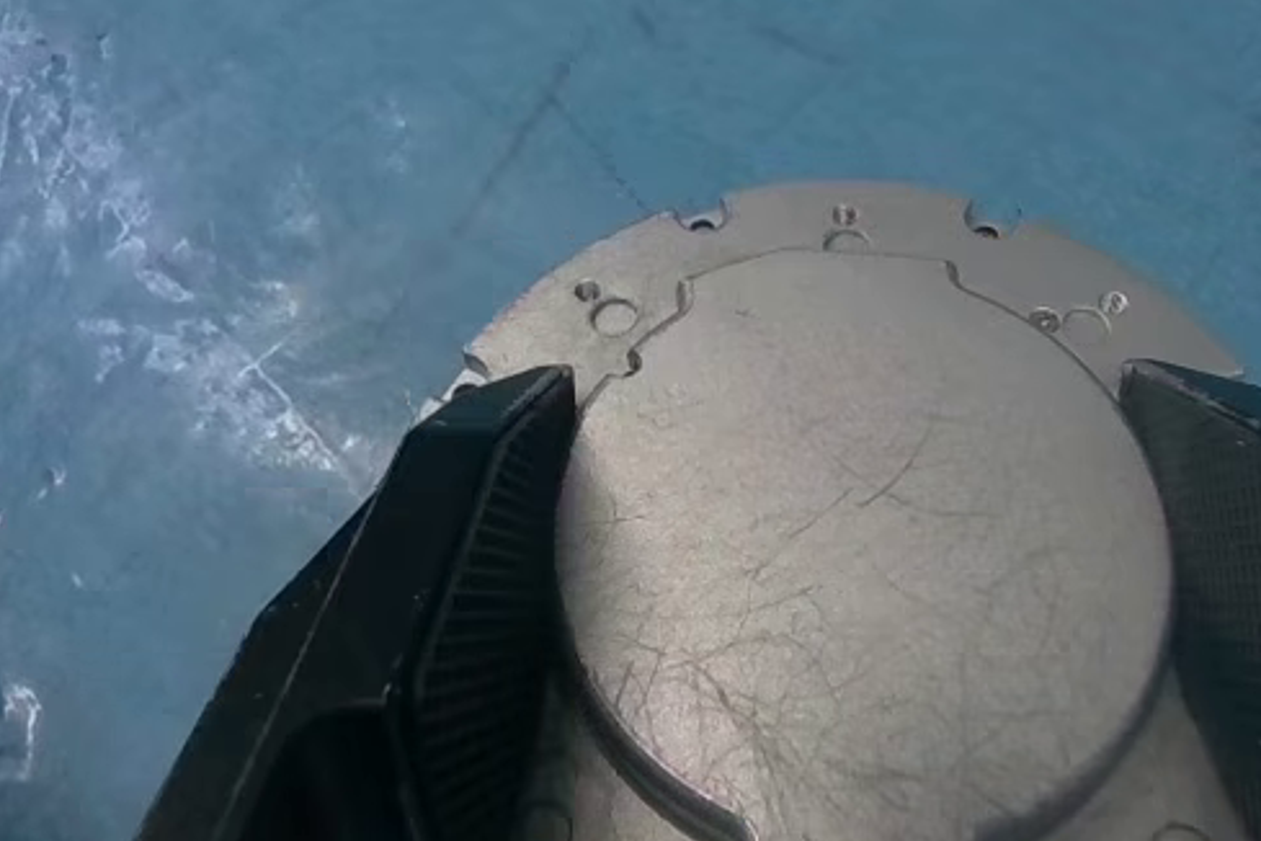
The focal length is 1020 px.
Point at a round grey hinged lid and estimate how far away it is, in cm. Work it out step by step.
Position in the image: (862, 558)
Opposite edges: (567, 625), (1136, 448)
Size in pixels = √((1136 − 567)² + (625 − 448)²) = 596 px
Actual size ≈ 5.3 cm
Depth = focal length × actual size / size in pixels = 1020 × 5.3 / 596 = 9.1 cm
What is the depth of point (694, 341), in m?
0.104
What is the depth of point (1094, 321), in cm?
11.1
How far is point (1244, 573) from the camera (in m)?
0.079
